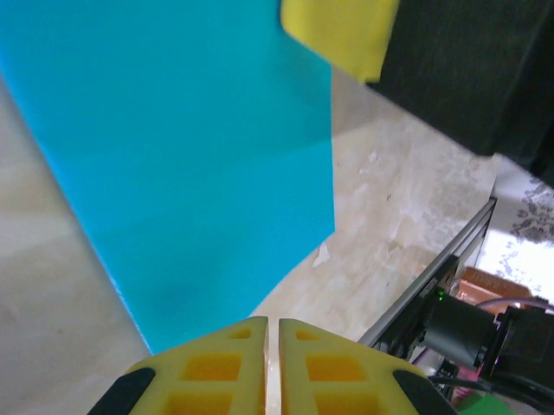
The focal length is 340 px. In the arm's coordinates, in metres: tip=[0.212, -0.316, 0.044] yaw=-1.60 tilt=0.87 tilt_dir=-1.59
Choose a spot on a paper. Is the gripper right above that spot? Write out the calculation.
Paper: pixel (190, 156)
Going straight down, the gripper lands at: (203, 288)
Error right in the image ≈ 0.001 m
Error up in the image ≈ 0.044 m
Image right, in the arm's axes = (cos(yaw), sin(yaw)) = (cos(-1.60), sin(-1.60)) = (-0.029, -1.000)
Image up, in the arm's axes = (-sin(yaw), cos(yaw)) = (1.000, -0.029)
Move = error right × image right + error up × image up = 0.001 × (-0.029, -1.000) + 0.044 × (1.000, -0.029) = (0.044, -0.002) m
Target = tip + move = (0.212, -0.316) + (0.044, -0.002) = (0.256, -0.318) m
Distance to move = √(0.044² + (-0.002)²) = 0.044 m
Lined up (within 0.02 m)? 0.044 ≥ 0.02, so no
